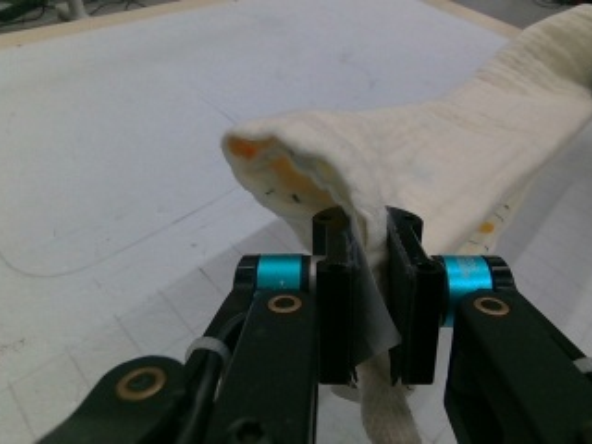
1. What's the depth of the surface at (82, 359) in this frame?
A. 321 mm
B. 655 mm
C. 157 mm
D. 1337 mm
C
2. Identify whichever of the surface at (98, 291) and the surface at (148, 115) lies farther from the camera.
A. the surface at (148, 115)
B. the surface at (98, 291)
A
3. The surface at (476, 370) — depth?
A. 38 mm
B. 63 mm
C. 22 mm
D. 13 mm
B
4. Tell me the distance from the viewpoint to the surface at (221, 100).
A. 72 mm
B. 143 mm
C. 36 mm
D. 286 mm
D
5. How far back from the lens is the surface at (570, 228)?
A. 316 mm
B. 222 mm
B
6. How far off is the surface at (235, 209) from whoever took this picture?
A. 102 mm
B. 216 mm
B
